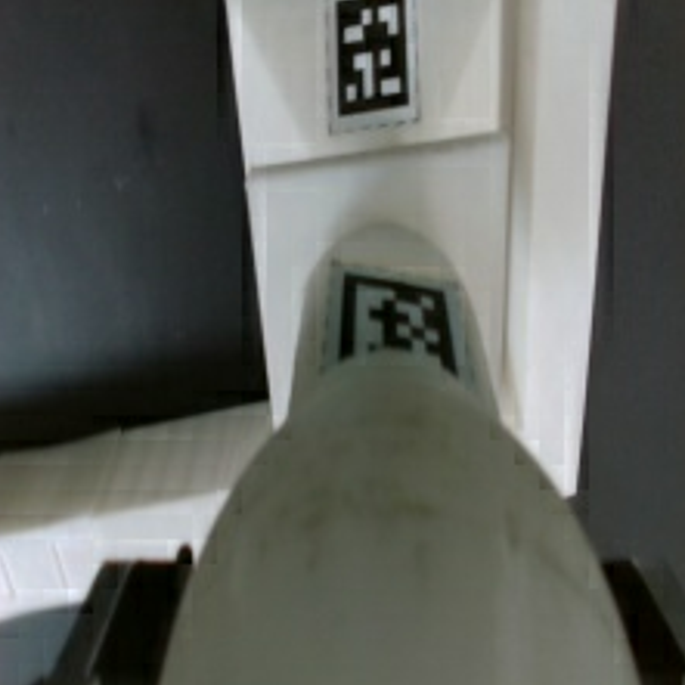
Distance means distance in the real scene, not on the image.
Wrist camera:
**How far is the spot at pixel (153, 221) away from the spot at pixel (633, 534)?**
approx. 21.1 centimeters

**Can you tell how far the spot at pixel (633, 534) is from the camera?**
approx. 21.5 centimeters

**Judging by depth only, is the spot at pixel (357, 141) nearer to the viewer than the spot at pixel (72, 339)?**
yep

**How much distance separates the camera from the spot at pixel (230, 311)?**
approx. 18.6 centimeters

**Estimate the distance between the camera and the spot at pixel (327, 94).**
approx. 14.6 centimeters

